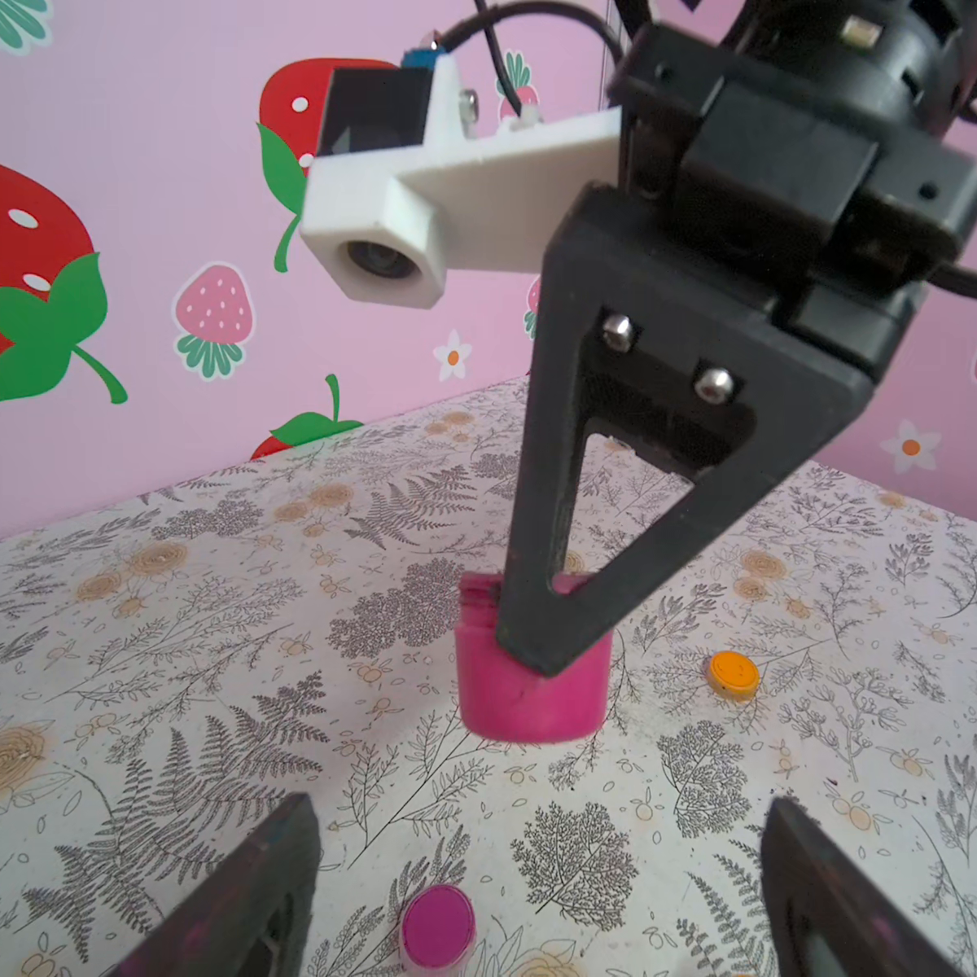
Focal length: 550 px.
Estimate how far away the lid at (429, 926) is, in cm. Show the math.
Real span ≈ 3.2 cm
Edge pixels: (401, 926), (475, 926)
Span in pixels = 475 − 401 = 74 px
Depth = focal length × real span / span in pixels = 550 × 3.2 / 74 = 23.8 cm
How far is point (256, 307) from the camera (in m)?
0.555
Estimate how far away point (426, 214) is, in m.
0.130
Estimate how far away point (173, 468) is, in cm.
55.5
